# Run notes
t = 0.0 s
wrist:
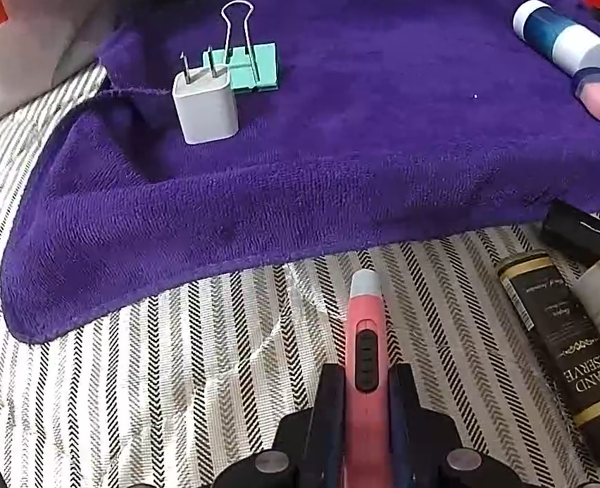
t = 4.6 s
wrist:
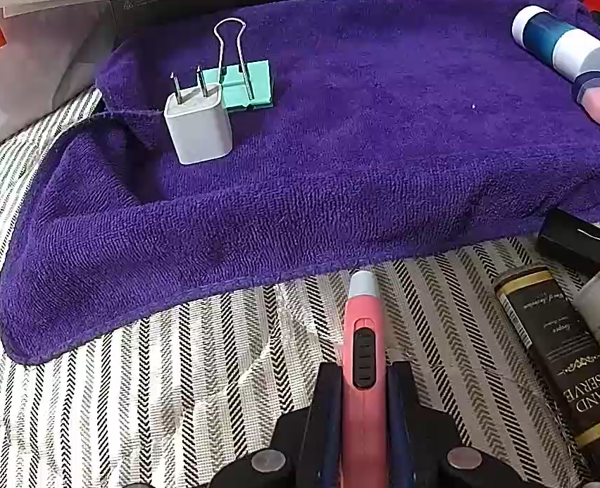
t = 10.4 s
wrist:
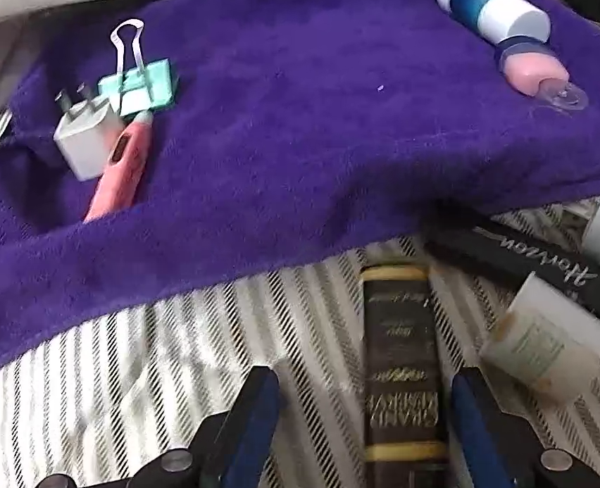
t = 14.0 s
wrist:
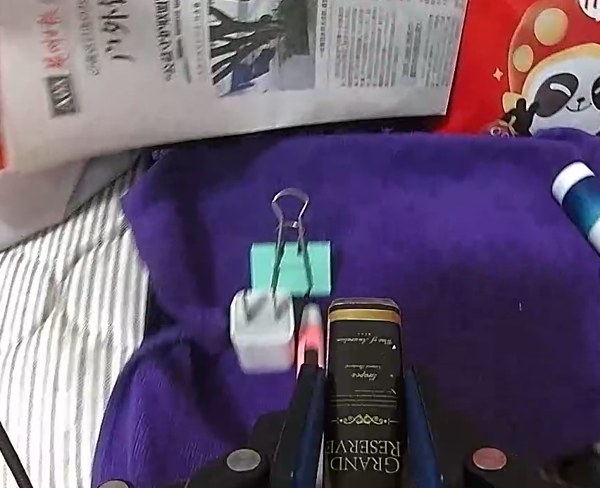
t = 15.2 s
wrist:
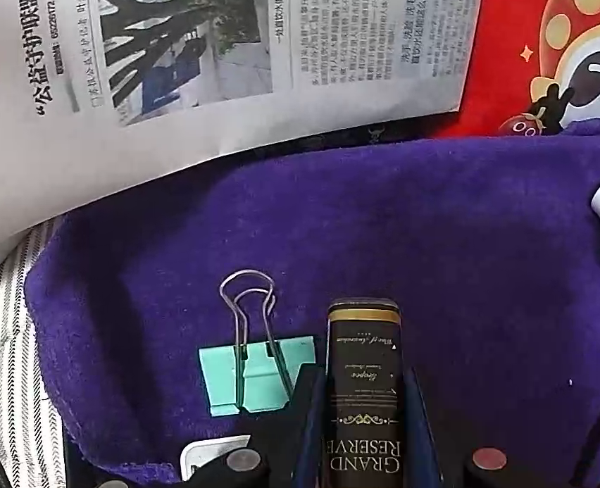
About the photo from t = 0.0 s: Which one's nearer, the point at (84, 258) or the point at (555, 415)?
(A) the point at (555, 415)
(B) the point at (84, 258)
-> (A) the point at (555, 415)
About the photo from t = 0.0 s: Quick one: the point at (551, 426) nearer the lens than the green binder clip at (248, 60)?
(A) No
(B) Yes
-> (B) Yes
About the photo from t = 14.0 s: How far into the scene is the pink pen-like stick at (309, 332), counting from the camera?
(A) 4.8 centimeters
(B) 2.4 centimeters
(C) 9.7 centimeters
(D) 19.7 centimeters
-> (D) 19.7 centimeters
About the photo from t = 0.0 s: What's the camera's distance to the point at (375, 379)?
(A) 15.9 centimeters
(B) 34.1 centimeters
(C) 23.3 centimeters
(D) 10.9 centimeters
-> (D) 10.9 centimeters
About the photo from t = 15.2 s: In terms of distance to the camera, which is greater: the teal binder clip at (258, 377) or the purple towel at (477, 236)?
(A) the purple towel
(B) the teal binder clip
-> (A) the purple towel
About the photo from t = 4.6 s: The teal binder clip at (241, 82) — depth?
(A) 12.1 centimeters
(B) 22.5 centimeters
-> (B) 22.5 centimeters
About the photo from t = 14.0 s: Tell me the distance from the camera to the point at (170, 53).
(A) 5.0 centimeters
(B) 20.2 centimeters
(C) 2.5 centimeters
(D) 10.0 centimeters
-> (B) 20.2 centimeters
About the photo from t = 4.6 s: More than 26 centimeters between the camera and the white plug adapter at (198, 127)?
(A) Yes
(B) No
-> (B) No
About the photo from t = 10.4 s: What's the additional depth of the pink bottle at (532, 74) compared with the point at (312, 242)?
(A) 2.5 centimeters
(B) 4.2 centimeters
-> (B) 4.2 centimeters
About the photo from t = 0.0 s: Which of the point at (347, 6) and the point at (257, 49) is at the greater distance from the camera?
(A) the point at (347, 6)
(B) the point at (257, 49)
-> (A) the point at (347, 6)
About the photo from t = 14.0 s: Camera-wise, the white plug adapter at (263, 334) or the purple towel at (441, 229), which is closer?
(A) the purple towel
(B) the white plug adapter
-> (B) the white plug adapter
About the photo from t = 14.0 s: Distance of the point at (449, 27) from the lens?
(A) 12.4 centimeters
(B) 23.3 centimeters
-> (B) 23.3 centimeters
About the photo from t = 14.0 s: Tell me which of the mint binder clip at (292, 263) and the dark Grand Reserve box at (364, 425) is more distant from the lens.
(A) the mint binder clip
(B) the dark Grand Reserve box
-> (A) the mint binder clip
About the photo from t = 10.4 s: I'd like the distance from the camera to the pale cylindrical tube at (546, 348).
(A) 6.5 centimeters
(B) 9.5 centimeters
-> (B) 9.5 centimeters
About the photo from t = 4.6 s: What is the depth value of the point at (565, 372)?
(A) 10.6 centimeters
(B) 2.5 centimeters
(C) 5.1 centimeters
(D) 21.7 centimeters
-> (A) 10.6 centimeters
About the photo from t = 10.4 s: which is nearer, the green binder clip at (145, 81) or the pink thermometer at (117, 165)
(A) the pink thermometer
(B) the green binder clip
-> (A) the pink thermometer
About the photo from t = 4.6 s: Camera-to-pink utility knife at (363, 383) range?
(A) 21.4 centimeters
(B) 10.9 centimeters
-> (B) 10.9 centimeters
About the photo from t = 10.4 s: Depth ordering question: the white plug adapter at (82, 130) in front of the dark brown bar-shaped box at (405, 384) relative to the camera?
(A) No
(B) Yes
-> (A) No
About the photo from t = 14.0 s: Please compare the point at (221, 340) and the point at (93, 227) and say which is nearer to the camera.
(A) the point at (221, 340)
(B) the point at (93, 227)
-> (A) the point at (221, 340)
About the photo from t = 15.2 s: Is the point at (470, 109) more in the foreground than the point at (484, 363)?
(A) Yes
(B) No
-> (B) No
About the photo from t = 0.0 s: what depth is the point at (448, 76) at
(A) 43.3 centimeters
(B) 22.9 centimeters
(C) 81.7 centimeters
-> (B) 22.9 centimeters
